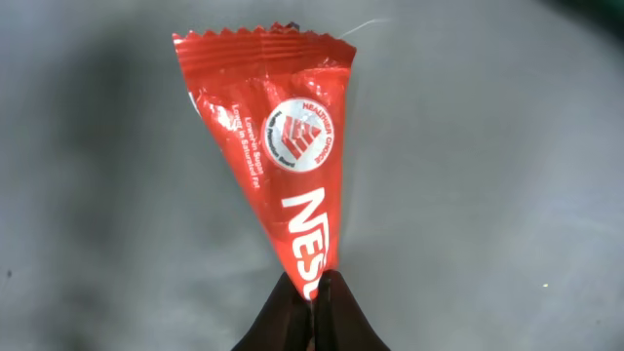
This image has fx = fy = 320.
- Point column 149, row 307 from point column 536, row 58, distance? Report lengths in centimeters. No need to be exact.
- 12 centimeters
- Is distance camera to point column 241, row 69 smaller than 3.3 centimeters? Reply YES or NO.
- NO
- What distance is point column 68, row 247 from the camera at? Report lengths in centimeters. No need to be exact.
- 8 centimeters
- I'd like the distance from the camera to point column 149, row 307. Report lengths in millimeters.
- 87 millimeters
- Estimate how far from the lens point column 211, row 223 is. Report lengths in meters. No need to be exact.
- 0.08 meters
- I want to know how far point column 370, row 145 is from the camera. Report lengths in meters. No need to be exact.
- 0.08 meters
